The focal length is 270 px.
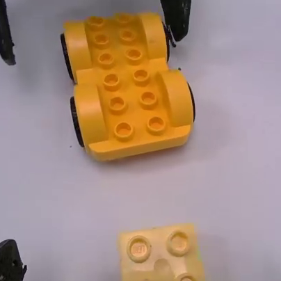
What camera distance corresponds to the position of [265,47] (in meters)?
0.193

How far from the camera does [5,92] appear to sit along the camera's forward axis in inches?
6.73

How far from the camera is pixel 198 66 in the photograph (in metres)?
0.183

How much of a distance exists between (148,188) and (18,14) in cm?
16.5

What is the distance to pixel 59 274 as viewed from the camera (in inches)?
4.68

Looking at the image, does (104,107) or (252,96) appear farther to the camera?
(252,96)

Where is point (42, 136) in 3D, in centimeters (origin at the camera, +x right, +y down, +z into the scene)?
(-5.5, -0.2, 15.5)

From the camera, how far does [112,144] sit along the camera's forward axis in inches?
5.15

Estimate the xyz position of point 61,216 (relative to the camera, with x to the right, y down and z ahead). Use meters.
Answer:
(-0.038, 0.037, 0.132)

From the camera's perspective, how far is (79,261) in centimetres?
12.2

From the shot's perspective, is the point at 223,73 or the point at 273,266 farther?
the point at 223,73

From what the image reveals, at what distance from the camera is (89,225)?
0.130 meters

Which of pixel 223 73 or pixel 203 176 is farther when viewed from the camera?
pixel 223 73

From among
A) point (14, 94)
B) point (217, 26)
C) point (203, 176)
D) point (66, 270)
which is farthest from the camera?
point (217, 26)

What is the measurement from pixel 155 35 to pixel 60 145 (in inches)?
3.20

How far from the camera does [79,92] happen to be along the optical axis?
132 mm

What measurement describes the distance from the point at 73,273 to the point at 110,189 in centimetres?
4.2

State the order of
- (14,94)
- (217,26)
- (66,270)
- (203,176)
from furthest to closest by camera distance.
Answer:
(217,26) → (14,94) → (203,176) → (66,270)

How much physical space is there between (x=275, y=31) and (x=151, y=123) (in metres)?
0.137

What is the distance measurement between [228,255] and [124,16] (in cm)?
14.4

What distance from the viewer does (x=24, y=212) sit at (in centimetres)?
13.3

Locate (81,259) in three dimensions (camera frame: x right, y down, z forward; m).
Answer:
(-0.027, 0.054, 0.122)

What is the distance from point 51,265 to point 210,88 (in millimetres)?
133
